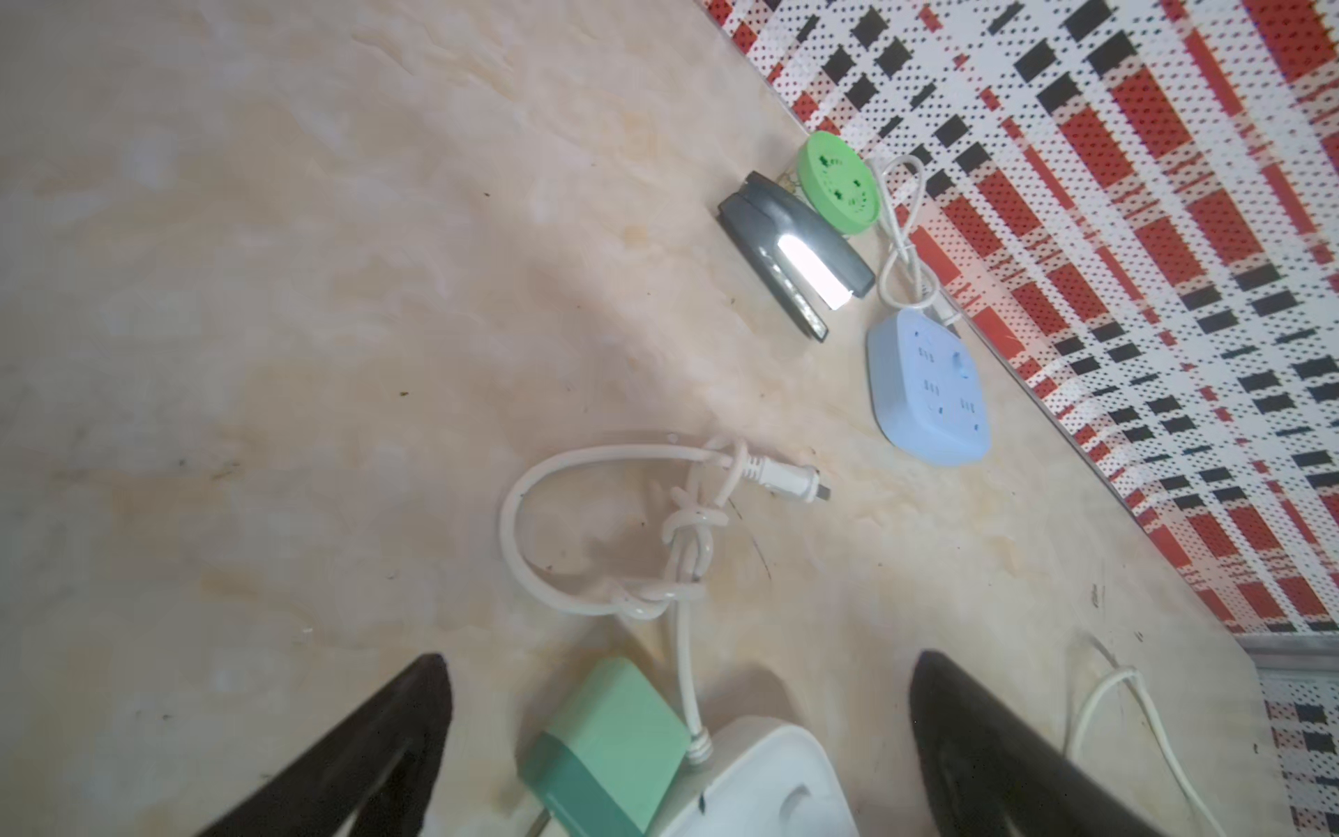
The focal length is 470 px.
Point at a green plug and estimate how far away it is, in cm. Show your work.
Location: (609, 740)
Edge pixels: (558, 713), (662, 800)
Size in the image = sqrt((662 - 558)**2 + (800 - 713)**2) = 136 px
Real size ~ 4.5 cm
Distance = focal length * real size / size in the image = 470 * 4.5 / 136 = 15.6 cm
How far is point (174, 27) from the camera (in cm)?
18.0
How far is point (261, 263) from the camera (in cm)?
17.0
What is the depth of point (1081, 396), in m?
0.538
